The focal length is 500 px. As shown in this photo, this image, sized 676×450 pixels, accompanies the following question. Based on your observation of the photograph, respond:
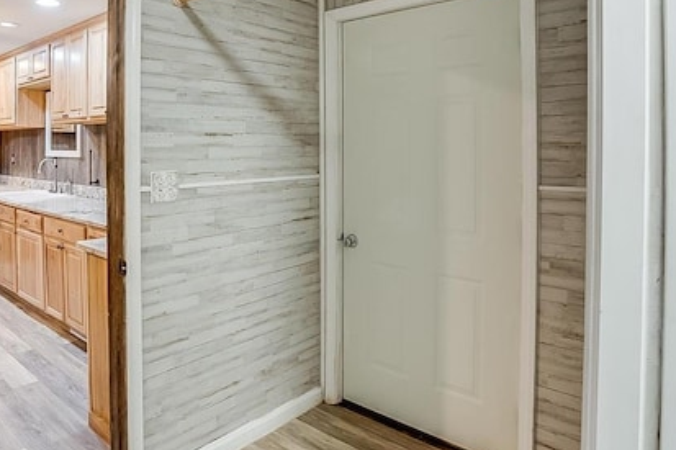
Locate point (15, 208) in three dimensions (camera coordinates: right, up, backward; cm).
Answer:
(-281, 13, -405)

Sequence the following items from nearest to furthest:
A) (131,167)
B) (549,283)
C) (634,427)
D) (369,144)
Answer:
1. (634,427)
2. (131,167)
3. (549,283)
4. (369,144)

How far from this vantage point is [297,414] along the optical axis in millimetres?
2744

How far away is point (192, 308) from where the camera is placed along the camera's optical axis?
2.15 meters

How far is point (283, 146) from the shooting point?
254cm

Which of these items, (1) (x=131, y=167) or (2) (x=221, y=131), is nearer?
(1) (x=131, y=167)

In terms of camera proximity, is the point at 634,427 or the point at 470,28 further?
the point at 470,28

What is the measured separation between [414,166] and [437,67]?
18.4 inches

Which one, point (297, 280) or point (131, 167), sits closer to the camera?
point (131, 167)

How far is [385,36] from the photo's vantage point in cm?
248

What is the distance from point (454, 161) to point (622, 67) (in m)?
1.43

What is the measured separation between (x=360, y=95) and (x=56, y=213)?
247cm

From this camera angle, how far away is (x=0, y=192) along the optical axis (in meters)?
4.92

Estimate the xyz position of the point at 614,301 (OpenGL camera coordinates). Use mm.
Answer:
(479, -131, -985)

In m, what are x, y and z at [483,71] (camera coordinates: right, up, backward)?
(0.61, 0.67, -2.23)

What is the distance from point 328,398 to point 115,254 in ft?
5.03

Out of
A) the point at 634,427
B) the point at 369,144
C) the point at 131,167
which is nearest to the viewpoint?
the point at 634,427

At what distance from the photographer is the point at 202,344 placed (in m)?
2.22

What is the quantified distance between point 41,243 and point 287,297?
2.38 metres

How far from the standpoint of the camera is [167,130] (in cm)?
195

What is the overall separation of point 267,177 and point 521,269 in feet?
3.91

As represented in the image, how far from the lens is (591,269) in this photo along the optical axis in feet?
3.40

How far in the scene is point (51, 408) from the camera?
8.74ft
